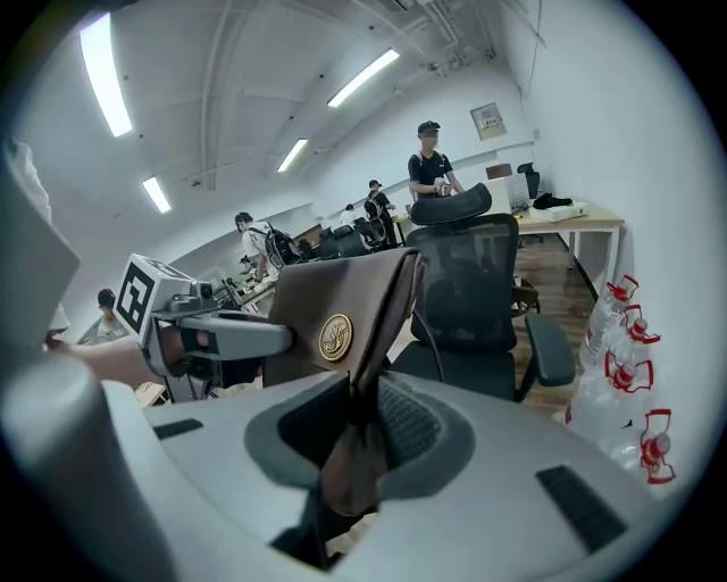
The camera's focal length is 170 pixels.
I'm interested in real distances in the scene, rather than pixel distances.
Input: I'm wondering how far the point at (224, 358) is from the point at (474, 256).
Output: roughly 0.83m
Input: What's the camera depth reading for the point at (474, 256)?
Output: Around 0.65m.
Input: When you look at this photo, can you tell me which of the two, the point at (325, 208) or the point at (404, 184), is positioned farther away from the camera that took it?
Output: The point at (325, 208), by depth.
Input: I need to know: is the point at (339, 141) nearer the camera than the point at (362, 293) is?
Output: No
Input: Camera-to-point at (224, 358) range?
Output: The point at (224, 358) sits about 0.11m away.
Input: camera to the point at (325, 249) distance pls
Output: Its depth is about 2.95m.
